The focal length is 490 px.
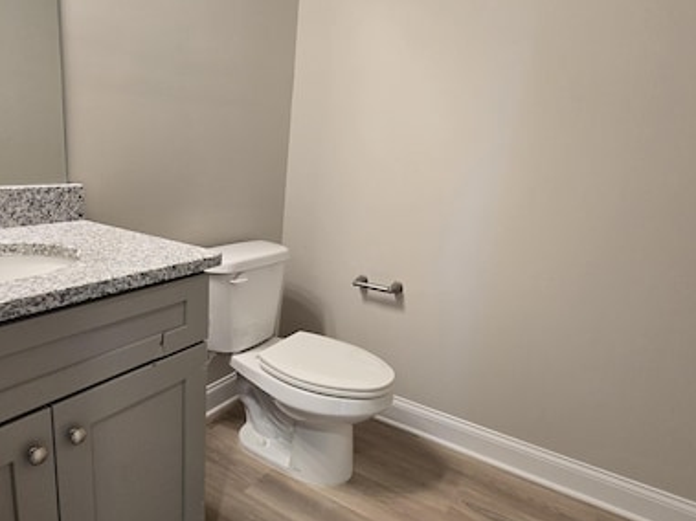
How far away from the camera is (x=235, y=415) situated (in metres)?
2.03

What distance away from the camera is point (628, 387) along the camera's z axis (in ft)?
5.53

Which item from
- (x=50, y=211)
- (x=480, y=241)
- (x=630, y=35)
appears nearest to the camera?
(x=50, y=211)

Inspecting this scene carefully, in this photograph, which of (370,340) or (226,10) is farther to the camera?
(370,340)

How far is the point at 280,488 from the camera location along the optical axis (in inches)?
64.7

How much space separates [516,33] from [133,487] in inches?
66.7

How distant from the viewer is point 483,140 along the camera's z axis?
174 cm

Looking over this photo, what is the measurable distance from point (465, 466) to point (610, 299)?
2.62 feet

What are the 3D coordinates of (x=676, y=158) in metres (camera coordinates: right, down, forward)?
(0.92, -0.29, 1.52)

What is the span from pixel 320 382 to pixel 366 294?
0.65 metres

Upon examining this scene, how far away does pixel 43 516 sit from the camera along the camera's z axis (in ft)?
2.64

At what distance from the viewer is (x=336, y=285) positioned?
214 cm

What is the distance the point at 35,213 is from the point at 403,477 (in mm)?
1480

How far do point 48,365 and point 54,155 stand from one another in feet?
2.43

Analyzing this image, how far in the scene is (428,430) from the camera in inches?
80.7

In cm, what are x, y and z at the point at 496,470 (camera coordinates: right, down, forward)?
(54, 78, 191)

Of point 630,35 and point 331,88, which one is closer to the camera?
point 630,35

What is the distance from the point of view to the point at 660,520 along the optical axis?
1711mm

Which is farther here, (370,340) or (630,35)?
(370,340)

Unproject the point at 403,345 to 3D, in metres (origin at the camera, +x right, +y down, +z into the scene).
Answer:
(0.21, 0.35, 2.05)

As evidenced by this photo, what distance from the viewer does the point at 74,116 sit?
1.29 m

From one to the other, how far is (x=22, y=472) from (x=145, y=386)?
256mm

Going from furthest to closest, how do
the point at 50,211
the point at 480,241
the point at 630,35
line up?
the point at 480,241 → the point at 630,35 → the point at 50,211
